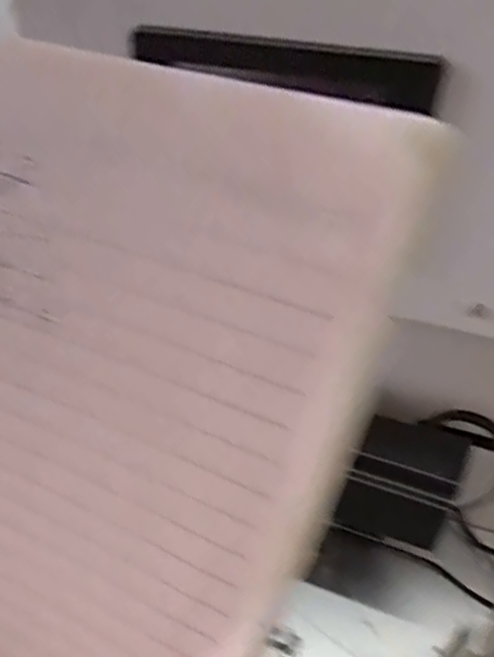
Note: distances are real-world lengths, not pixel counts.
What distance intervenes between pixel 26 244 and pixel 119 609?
93 millimetres

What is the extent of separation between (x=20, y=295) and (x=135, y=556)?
0.07 metres

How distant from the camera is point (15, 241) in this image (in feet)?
0.53

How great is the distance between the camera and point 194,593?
15.3cm

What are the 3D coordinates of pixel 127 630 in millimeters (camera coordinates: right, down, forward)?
(-30, 77, 163)

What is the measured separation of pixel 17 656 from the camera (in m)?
0.18

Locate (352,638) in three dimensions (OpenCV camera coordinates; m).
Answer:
(0.065, 0.190, 0.404)

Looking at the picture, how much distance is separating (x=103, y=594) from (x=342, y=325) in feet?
0.30

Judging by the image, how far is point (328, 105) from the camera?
0.13 metres

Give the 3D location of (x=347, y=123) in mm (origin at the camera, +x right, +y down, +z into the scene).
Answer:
(16, -33, 131)

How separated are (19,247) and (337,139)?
0.249 ft

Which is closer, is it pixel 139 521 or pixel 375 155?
pixel 375 155

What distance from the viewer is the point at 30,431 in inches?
6.72

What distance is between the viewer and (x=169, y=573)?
157mm

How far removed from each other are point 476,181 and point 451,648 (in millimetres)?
260

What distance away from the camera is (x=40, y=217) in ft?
0.52

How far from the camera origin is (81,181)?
156mm

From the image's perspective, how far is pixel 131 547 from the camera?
162 millimetres

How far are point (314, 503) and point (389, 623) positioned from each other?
314mm
